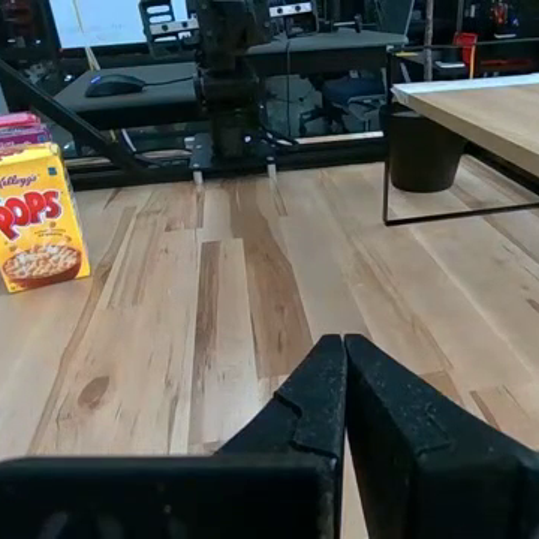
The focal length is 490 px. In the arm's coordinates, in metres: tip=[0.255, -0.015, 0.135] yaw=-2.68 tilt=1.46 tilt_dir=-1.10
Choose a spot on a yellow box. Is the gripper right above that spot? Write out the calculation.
Yellow box: at (17, 181)
Going straight down, the gripper lands: below the picture
Offset right in the picture ≈ -0.255 m
Offset up in the picture ≈ 0.309 m
Picture right, in the arm's axes = (cos(yaw), sin(yaw)) = (cos(-2.68), sin(-2.68)) = (-0.895, -0.445)
Picture up, in the arm's axes = (-sin(yaw), cos(yaw)) = (0.445, -0.895)
Move = offset right × picture right + offset up × picture up = -0.255 × (-0.895, -0.445) + 0.309 × (0.445, -0.895) = (0.366, -0.163) m
Goal = tip + move = (0.255, -0.015) + (0.366, -0.163) = (0.621, -0.178) m
Length of the move = √(0.366² + (-0.163)²) = 0.401 m
Lined up (within 0.02 m)? 0.401 ≥ 0.02, so no
